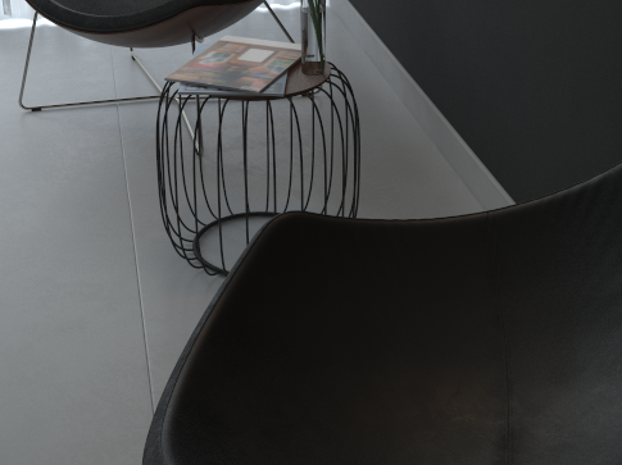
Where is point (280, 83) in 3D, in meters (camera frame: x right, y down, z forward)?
(-0.06, -0.31, 2.34)

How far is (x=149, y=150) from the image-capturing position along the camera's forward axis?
3.11 meters

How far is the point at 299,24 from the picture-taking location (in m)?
4.10

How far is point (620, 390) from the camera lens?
1.53m

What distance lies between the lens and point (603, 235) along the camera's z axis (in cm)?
167

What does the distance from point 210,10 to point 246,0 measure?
13cm

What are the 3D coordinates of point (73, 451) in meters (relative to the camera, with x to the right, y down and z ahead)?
(-0.41, 0.38, 1.99)

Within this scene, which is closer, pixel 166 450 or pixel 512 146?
pixel 166 450

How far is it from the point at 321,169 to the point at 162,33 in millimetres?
555

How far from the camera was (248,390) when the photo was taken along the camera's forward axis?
1.60 meters

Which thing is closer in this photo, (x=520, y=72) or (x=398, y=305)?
(x=398, y=305)

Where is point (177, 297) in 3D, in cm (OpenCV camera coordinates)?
(-29, 14, 244)

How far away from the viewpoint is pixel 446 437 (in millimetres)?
1600

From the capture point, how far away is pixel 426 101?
10.4 feet

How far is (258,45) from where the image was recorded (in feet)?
8.32

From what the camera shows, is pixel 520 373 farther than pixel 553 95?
No

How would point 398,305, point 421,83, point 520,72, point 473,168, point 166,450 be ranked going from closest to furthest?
point 166,450 < point 398,305 < point 520,72 < point 473,168 < point 421,83

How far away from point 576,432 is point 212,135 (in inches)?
73.6

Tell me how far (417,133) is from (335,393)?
166 centimetres

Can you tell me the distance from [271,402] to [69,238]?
1.20 meters

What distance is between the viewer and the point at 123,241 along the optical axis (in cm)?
266

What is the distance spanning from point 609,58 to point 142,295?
3.52ft

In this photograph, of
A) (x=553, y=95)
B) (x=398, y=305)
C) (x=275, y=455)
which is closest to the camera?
(x=275, y=455)
